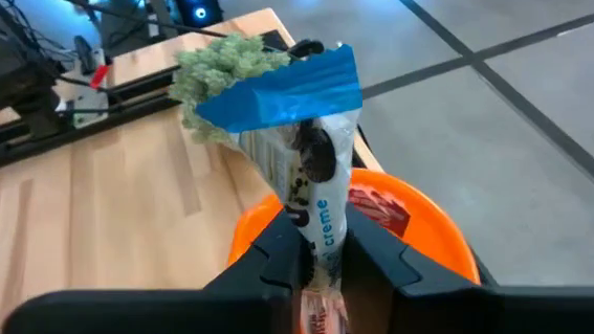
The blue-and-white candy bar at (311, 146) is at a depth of 69 millimetres.
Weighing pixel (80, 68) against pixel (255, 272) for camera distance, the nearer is pixel (255, 272).
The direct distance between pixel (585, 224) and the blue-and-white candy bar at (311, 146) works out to 1541 millimetres.
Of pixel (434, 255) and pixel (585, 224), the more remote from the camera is pixel (585, 224).
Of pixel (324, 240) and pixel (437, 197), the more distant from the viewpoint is pixel (437, 197).
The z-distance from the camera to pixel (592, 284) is 1090 millimetres.
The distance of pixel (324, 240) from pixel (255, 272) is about 24 millimetres.
